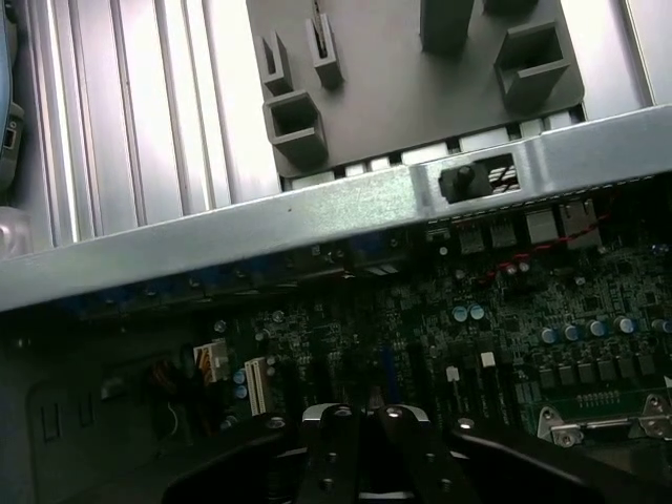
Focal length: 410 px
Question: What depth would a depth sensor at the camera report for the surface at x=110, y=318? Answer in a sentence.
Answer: Its depth is about 18.7cm.

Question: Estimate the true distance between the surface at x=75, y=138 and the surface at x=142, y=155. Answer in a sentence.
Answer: My estimate is 6.7cm.

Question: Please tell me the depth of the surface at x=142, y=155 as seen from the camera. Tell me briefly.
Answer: 32.8cm, roughly.

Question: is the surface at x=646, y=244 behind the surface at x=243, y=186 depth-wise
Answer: no

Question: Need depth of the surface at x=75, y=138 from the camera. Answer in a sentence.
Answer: I'd say 34.1cm.

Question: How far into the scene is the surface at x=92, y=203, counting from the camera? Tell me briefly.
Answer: 33.2cm or so.

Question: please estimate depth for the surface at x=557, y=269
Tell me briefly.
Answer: About 24.4cm from the camera.

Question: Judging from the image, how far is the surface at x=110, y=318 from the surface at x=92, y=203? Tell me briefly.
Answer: About 18.7cm, straight-line.

